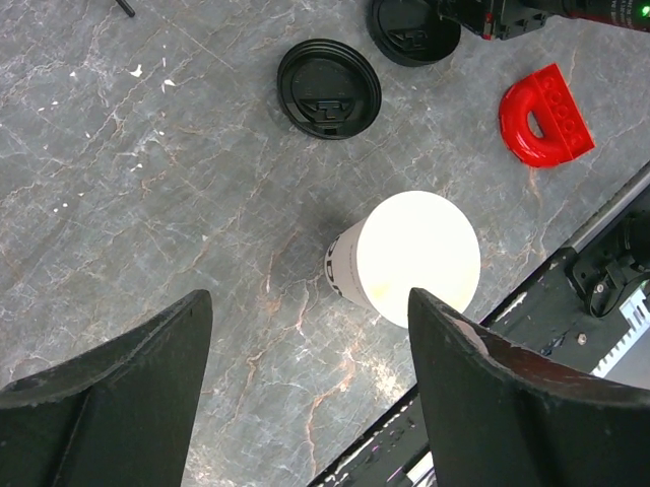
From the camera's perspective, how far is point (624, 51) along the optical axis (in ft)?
1.683

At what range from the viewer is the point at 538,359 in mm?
89

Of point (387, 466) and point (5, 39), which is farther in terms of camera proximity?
point (387, 466)

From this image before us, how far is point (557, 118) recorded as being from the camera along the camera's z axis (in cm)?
44.7

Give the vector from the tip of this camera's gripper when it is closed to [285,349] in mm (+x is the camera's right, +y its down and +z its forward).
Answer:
(-27, 68, 212)

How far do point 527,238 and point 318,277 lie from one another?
224mm

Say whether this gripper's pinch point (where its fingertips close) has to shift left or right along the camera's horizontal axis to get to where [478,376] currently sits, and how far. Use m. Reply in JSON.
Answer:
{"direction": "right", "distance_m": 0.035}

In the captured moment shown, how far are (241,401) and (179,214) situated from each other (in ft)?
0.512

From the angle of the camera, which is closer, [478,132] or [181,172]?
[181,172]

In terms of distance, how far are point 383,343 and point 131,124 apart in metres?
0.276

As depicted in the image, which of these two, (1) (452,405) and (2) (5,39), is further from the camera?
(2) (5,39)

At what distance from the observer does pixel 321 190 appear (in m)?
0.382

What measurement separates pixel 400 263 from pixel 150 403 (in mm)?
207

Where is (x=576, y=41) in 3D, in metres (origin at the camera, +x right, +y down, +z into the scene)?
(0.278, -0.225, 0.490)

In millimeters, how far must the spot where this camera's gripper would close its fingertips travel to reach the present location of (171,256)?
222

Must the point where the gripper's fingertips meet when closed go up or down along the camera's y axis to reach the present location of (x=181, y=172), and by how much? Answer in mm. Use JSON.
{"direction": "up", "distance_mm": 75}

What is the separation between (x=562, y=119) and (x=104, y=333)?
46.4cm

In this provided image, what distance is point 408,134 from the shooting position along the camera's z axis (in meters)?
0.414

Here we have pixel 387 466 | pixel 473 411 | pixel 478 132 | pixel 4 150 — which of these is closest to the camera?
pixel 473 411

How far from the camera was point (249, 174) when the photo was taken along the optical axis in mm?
363

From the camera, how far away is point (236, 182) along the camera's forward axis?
0.359m

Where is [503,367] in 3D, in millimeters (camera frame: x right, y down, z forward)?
(33, 23, 82)

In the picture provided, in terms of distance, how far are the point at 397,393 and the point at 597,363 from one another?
22.7 centimetres

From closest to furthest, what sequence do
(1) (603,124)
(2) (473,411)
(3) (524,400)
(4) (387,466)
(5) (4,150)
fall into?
1. (3) (524,400)
2. (2) (473,411)
3. (5) (4,150)
4. (4) (387,466)
5. (1) (603,124)

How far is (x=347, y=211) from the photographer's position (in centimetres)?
38.8

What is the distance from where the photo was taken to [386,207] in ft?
0.910

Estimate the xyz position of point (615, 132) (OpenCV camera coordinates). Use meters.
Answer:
(0.326, -0.125, 0.497)
